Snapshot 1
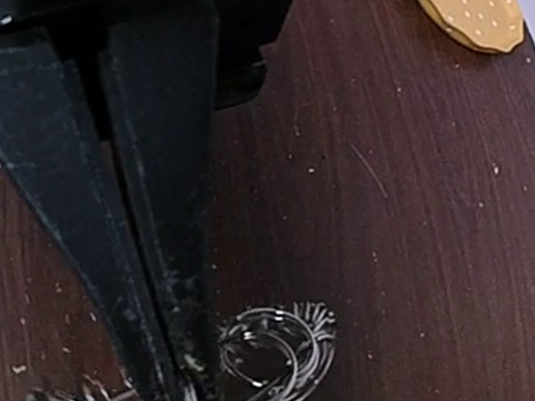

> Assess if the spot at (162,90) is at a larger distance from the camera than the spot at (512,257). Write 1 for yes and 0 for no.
0
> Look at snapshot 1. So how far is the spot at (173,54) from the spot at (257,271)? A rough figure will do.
0.34 m
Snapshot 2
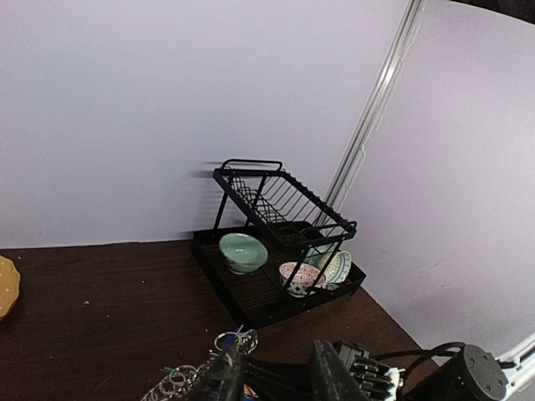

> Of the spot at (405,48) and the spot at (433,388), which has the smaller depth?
the spot at (433,388)
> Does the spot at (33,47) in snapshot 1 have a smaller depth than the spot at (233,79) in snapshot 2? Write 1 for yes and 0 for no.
1
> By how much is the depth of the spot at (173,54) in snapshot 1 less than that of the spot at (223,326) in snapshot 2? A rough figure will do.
0.45 m
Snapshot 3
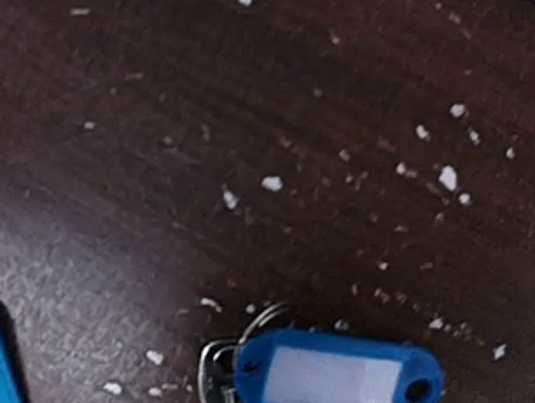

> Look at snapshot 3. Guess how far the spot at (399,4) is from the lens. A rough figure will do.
0.13 m
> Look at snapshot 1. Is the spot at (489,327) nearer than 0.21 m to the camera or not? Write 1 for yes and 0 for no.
0
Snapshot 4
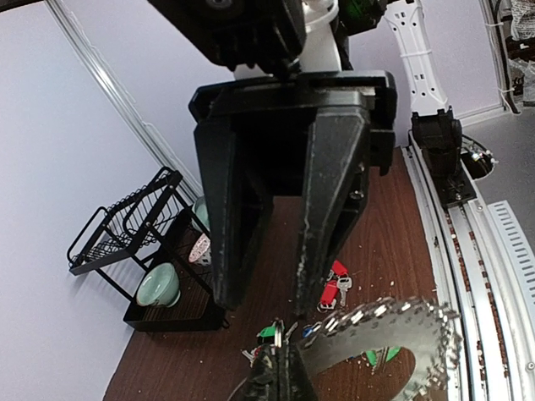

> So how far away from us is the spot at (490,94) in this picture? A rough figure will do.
0.53 m
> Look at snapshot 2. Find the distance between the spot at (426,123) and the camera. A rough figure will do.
0.71 m
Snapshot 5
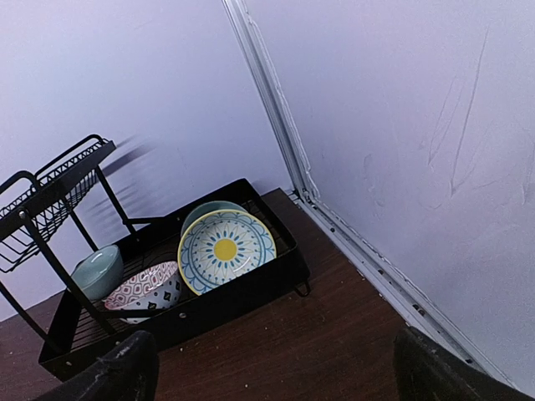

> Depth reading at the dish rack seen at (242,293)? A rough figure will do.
0.30 m
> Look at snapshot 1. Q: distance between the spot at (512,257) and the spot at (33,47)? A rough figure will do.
0.56 m
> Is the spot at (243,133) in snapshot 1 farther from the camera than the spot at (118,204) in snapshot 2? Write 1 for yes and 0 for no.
0
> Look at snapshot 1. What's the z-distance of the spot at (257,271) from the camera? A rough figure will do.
0.42 m
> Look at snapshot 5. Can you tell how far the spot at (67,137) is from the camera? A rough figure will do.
0.46 m
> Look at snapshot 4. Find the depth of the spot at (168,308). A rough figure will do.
0.61 m
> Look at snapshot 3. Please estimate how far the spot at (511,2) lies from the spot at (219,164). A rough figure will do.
0.08 m
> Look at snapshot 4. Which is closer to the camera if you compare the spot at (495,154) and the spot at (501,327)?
the spot at (501,327)
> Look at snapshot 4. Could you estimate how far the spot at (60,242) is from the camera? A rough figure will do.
0.55 m
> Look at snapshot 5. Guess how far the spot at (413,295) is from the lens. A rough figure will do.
0.27 m
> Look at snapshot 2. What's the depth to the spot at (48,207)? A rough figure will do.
0.48 m
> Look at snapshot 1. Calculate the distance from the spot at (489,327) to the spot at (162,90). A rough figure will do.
0.49 m
